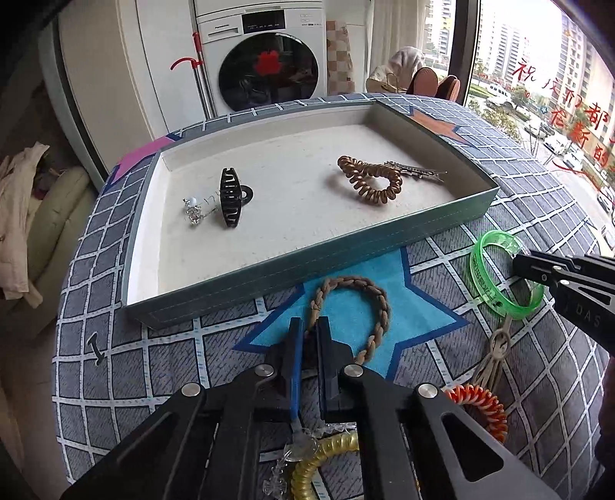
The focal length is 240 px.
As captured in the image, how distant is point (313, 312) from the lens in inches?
5.20

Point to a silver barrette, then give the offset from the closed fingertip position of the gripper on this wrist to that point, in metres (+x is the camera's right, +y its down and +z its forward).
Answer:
(417, 171), offset (0.104, -0.123, 0.070)

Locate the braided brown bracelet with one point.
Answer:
[375,304]

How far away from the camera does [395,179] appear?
0.172 m

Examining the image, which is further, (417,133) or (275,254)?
(417,133)

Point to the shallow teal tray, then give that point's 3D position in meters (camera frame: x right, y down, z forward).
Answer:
(308,265), at (-0.001, 0.002, 0.130)

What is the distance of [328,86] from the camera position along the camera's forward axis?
1048 millimetres

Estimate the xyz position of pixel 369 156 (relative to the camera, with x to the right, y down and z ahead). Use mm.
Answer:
(63, -112, 227)

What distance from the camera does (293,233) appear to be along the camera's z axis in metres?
0.166

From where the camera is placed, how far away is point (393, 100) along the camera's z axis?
1.176ft

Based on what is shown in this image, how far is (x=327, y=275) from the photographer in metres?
0.147

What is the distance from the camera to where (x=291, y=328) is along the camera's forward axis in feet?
0.353

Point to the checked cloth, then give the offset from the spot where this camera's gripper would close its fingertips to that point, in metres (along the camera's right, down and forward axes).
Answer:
(423,308), offset (0.070, -0.007, 0.002)

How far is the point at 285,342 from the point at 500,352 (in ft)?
0.441

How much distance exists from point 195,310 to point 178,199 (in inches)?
5.22

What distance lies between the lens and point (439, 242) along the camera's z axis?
0.528ft

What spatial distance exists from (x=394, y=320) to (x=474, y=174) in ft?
0.528

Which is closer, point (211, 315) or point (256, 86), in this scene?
point (211, 315)

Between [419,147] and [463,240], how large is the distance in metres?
0.131

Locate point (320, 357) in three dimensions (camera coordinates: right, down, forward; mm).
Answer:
(4, 36, 86)

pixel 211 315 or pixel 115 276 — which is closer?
pixel 211 315

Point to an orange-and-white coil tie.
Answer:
(482,408)

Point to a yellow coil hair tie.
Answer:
(324,455)
